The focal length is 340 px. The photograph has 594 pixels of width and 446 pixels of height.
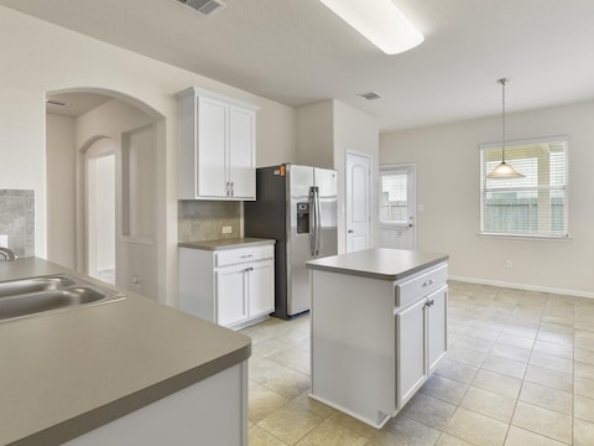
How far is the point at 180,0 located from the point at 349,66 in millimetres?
1659

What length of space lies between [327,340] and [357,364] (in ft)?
0.79

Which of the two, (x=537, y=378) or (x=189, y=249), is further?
(x=189, y=249)

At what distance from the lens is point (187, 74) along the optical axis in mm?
3662

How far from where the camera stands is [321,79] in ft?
12.3

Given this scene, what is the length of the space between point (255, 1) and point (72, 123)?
4.60 m

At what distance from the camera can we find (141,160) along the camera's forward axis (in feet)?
13.7

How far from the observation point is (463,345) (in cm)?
299

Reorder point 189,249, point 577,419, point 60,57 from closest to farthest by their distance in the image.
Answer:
point 577,419 → point 60,57 → point 189,249

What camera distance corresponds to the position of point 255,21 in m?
2.61

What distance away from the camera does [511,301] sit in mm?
4206

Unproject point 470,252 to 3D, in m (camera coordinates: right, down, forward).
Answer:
(2.89, 0.48, 5.30)

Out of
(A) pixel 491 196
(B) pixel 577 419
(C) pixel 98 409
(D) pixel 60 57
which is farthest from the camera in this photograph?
(A) pixel 491 196

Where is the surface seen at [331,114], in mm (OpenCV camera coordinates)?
(479, -1469, 4474)

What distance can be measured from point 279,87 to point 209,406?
12.5ft

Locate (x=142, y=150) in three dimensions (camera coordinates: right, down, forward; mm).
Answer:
(-1768, -856, 4145)

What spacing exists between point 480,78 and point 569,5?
1372 millimetres

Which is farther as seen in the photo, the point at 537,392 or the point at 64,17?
the point at 64,17

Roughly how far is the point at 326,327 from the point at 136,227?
3026 millimetres

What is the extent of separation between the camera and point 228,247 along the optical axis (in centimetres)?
339

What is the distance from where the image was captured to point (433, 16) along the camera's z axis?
2.37 meters

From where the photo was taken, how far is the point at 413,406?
213cm

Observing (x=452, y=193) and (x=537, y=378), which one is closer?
(x=537, y=378)
